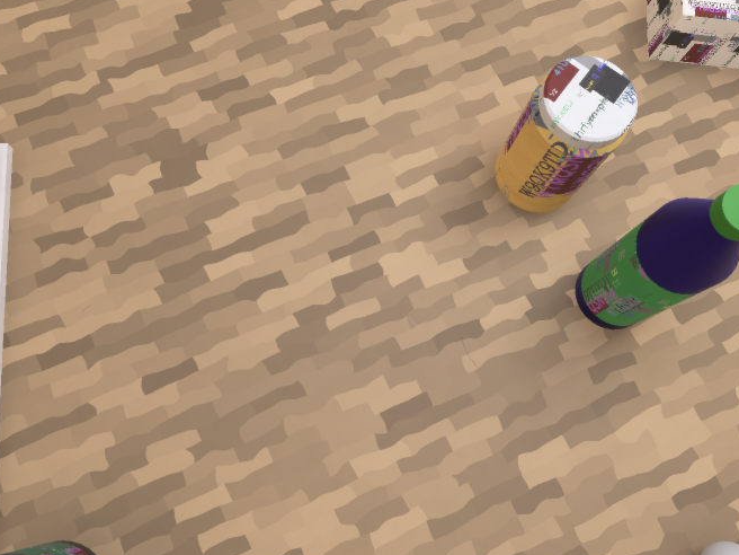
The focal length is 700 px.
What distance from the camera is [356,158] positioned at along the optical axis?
0.594m

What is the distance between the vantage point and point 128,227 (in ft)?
1.844

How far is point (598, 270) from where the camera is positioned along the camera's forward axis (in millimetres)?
528

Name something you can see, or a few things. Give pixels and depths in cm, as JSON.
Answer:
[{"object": "jar", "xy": [566, 132], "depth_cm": 47.0}, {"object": "bottle", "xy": [671, 256], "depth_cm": 43.6}]

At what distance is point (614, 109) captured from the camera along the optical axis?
476mm

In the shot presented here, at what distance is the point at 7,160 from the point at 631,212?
51.9 centimetres

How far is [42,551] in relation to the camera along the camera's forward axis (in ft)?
1.424

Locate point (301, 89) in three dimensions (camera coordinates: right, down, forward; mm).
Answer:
(-59, -163, 608)

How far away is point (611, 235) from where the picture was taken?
23.30 inches

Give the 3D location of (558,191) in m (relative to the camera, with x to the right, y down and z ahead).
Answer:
(0.147, -0.067, 0.543)

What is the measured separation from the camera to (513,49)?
635 mm

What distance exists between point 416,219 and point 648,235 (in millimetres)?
194

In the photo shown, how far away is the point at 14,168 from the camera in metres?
0.569
